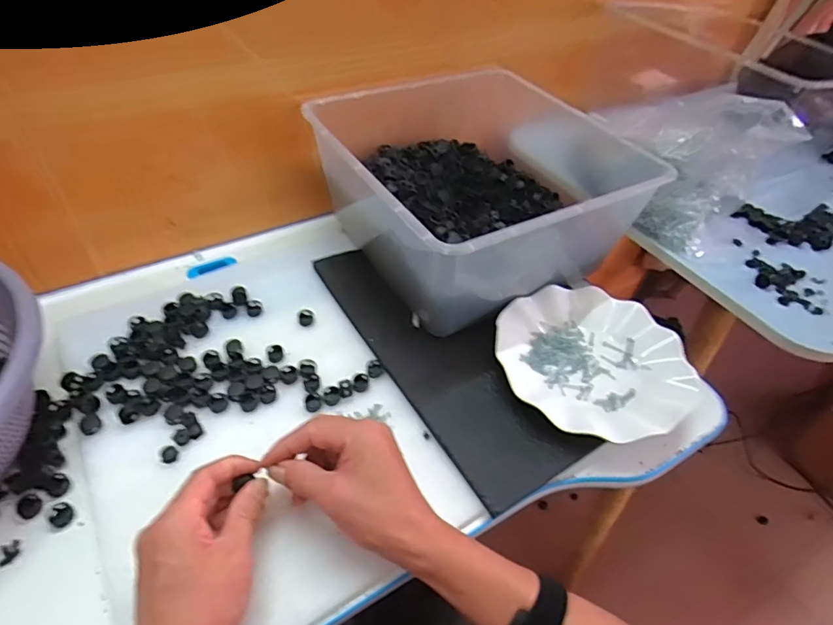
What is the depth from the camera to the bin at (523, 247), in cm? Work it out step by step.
Opposite edges: (382, 277), (660, 158)
Actual span parallel to the image plane ~ 34.7 cm
Span in pixels = sqrt((660 - 382)**2 + (277 - 158)**2) = 302 px
Focal length ~ 500 px
Depth = focal length * actual span / span in pixels = 500 * 34.7 / 302 = 57.5 cm
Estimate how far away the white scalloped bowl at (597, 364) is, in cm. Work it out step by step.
Opposite edges: (502, 367), (693, 367)
Actual span parallel to the image plane ~ 19.1 cm
Span in pixels = 693 - 502 = 191 px
Depth = focal length * actual span / span in pixels = 500 * 19.1 / 191 = 50.0 cm
